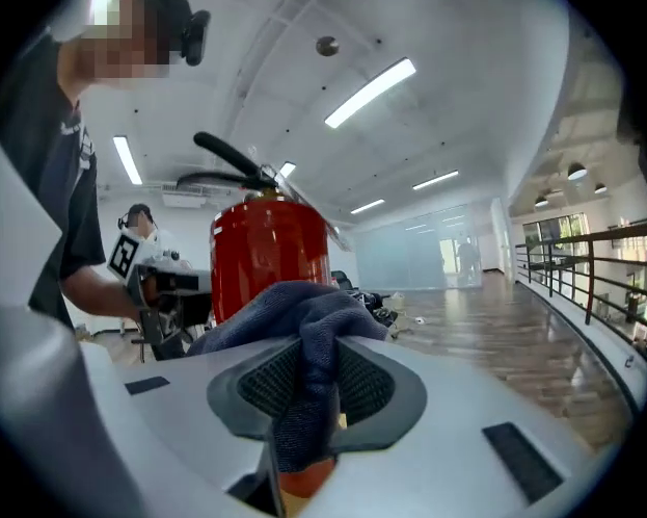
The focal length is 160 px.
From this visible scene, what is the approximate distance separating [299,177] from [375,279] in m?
4.344

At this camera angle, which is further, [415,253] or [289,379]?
[415,253]

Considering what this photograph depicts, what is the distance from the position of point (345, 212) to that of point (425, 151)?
338.7 cm

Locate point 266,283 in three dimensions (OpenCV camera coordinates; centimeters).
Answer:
(-4.9, 2.1, 12.9)

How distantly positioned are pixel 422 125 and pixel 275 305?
4.272m

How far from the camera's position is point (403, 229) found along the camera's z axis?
504.1 centimetres

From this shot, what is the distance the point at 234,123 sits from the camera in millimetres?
1811

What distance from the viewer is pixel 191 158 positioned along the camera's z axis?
226.9cm

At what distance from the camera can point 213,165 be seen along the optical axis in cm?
256.8

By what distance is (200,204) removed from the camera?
3061 mm

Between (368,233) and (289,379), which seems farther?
(368,233)

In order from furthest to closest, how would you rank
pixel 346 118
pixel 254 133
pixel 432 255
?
pixel 432 255 > pixel 254 133 > pixel 346 118

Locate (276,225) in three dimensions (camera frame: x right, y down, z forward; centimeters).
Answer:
(-3.9, -2.8, 12.7)

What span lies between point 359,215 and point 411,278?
9.992 feet

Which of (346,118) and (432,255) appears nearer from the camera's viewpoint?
(346,118)

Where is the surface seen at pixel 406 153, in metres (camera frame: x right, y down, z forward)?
(2.206, -2.771, 3.414)

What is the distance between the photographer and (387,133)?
9.096ft

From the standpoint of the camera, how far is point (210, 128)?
1762 mm

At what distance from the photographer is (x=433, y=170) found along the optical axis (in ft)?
12.285

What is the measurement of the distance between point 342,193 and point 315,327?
19.897 feet

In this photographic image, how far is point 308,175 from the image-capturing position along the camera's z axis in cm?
409.3

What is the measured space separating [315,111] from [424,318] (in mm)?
4066

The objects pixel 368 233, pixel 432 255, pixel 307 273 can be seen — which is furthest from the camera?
pixel 368 233
